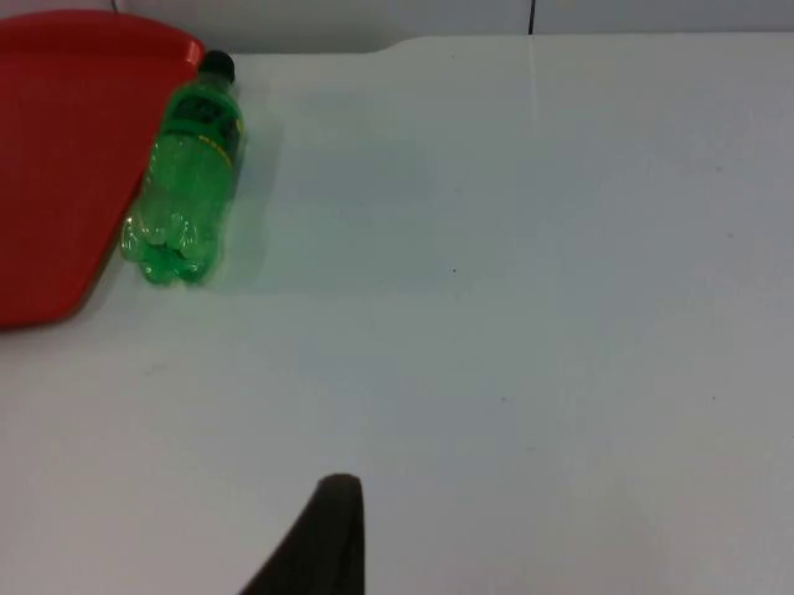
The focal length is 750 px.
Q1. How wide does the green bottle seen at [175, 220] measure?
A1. I'd say 6.2 cm.

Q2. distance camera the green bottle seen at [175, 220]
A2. Maybe 50.8 cm.

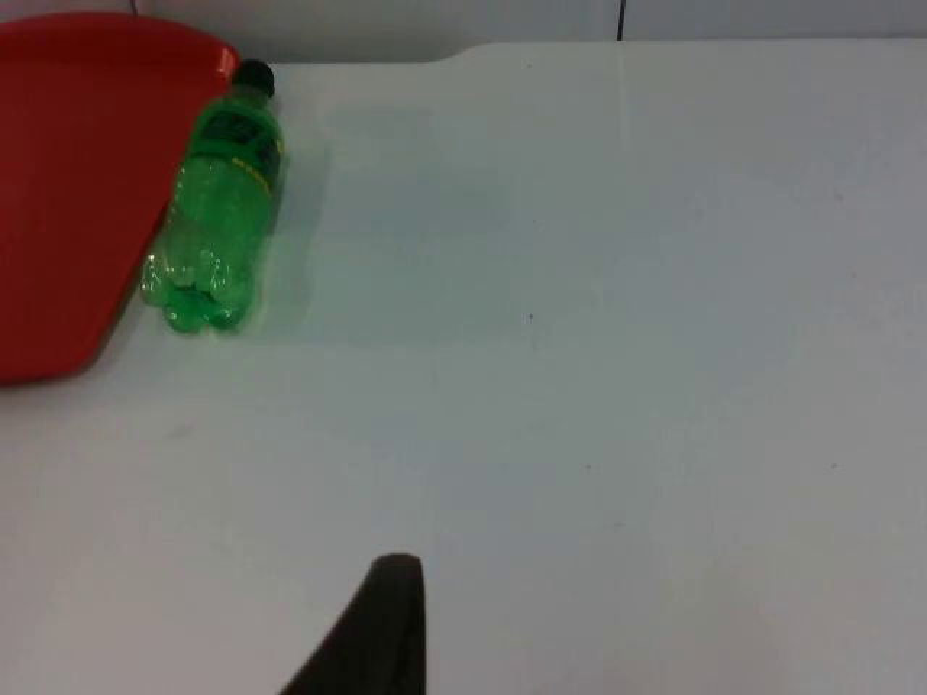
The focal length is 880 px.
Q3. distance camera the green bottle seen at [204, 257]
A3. Maybe 50.8 cm.

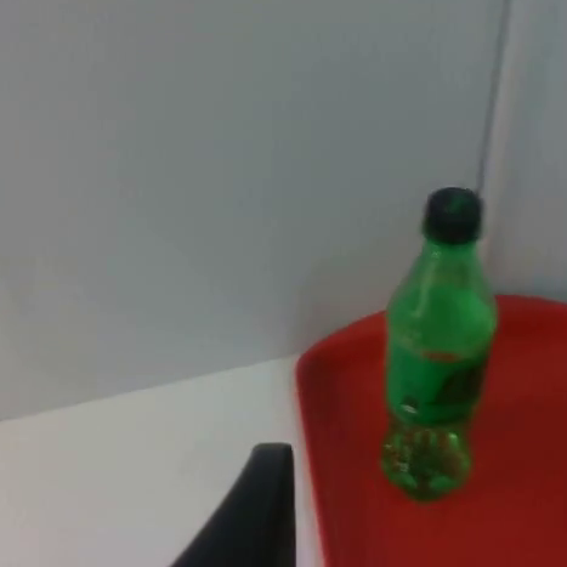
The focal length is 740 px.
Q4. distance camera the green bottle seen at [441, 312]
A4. Maybe 39.2 cm.

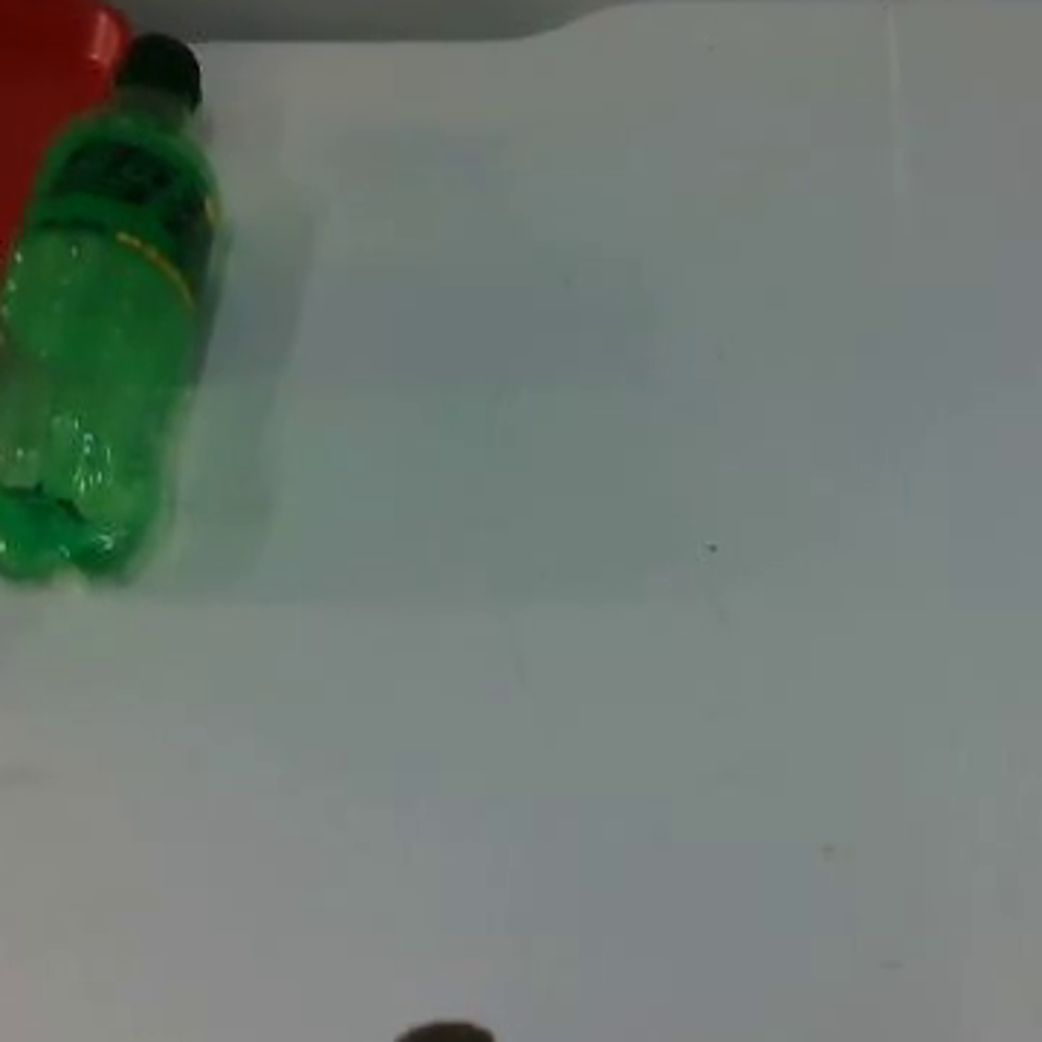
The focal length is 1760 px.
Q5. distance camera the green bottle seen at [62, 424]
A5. Maybe 50.9 cm.

